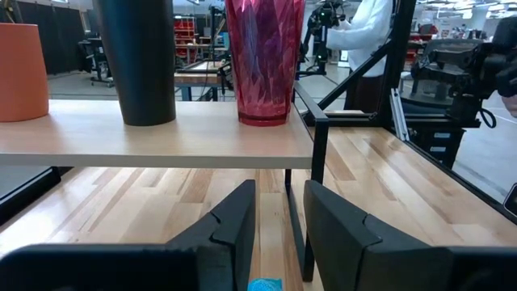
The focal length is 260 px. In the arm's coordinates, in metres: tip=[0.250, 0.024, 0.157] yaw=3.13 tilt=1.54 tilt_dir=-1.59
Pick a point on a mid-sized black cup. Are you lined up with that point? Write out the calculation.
Mid-sized black cup: pixel (135, 20)
Going straight down, the gripper lands: below the picture
Error right in the picture ≈ -0.128 m
Error up in the picture ≈ 0.175 m
Picture right, in the arm's axes = (cos(yaw), sin(yaw)) = (cos(3.13), sin(3.13)) = (-1.000, 0.012)
Picture up, in the arm's axes = (-sin(yaw), cos(yaw)) = (-0.012, -1.000)
Move = error right * picture right + error up * picture up = -0.128 * (-1.000, 0.012) + 0.175 * (-0.012, -1.000) = (0.126, -0.177) m
New position = tip + move = (0.250, 0.024) + (0.126, -0.177) = (0.376, -0.153) m
Length of the move = sqrt(0.126^2 + (-0.177)^2) = 0.217 m
Lined up (within 0.02 m)? 0.217 >= 0.02, so no
